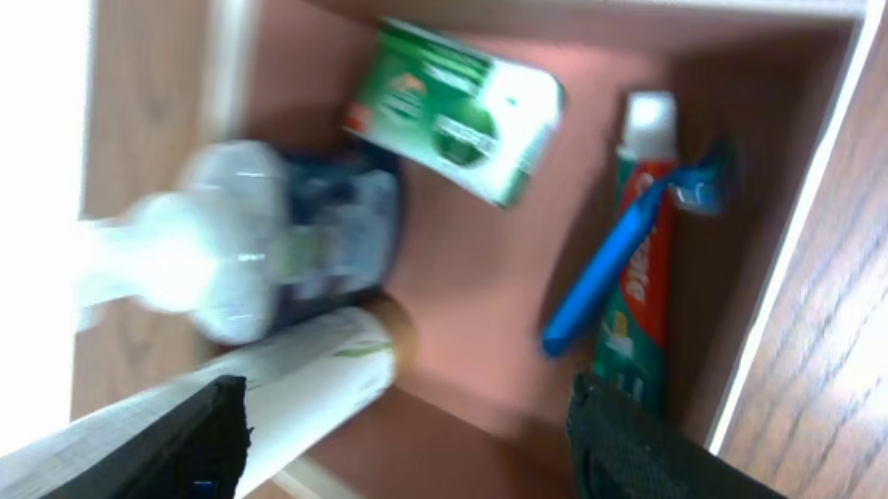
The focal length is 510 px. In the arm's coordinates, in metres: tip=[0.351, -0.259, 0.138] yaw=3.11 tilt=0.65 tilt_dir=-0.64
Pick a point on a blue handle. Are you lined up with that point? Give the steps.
Blue handle: pixel (589, 290)
Where the gripper would land, going straight down: (570, 272)
Gap right in the picture ≈ 0.010 m
Gap up in the picture ≈ -0.005 m
Picture right, in the arm's axes = (cos(yaw), sin(yaw)) = (cos(3.11), sin(3.11)) = (-1.000, 0.032)
Picture up, in the arm's axes = (-sin(yaw), cos(yaw)) = (-0.032, -1.000)
Move = gap right * picture right + gap up * picture up = 0.010 * (-1.000, 0.032) + (-0.005) * (-0.032, -1.000) = (-0.010, 0.005) m
Target = tip + move = (0.351, -0.259) + (-0.010, 0.005) = (0.341, -0.254) m
Distance to move = sqrt((-0.010)^2 + 0.005^2) = 0.011 m
Lined up (within 0.02 m)? 0.011 < 0.02, so yes
